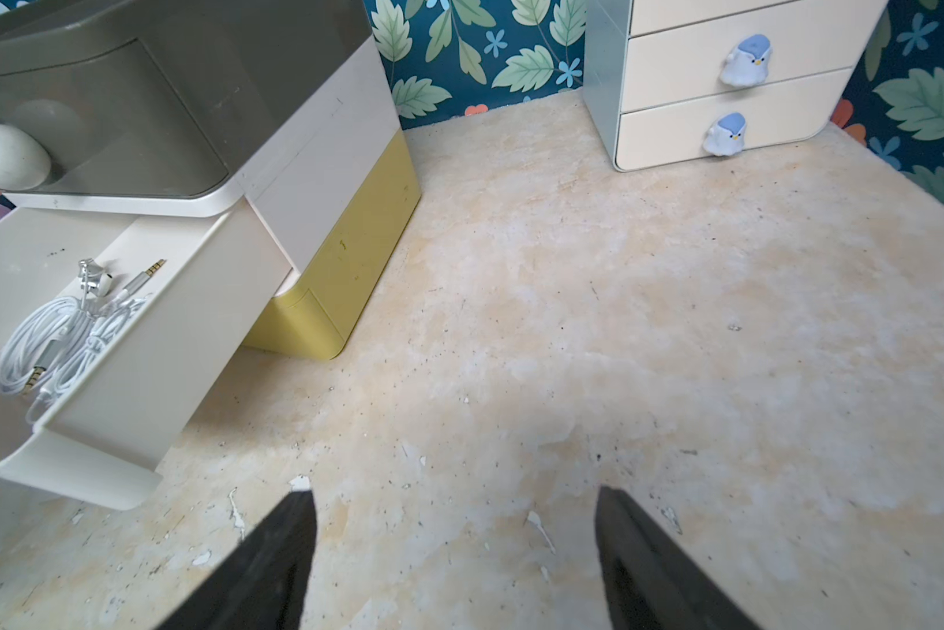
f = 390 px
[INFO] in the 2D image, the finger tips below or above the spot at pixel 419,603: Above.
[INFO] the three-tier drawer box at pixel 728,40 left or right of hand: Right.
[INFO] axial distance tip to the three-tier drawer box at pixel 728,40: 272 mm.
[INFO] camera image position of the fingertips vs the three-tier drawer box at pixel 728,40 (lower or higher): Lower.
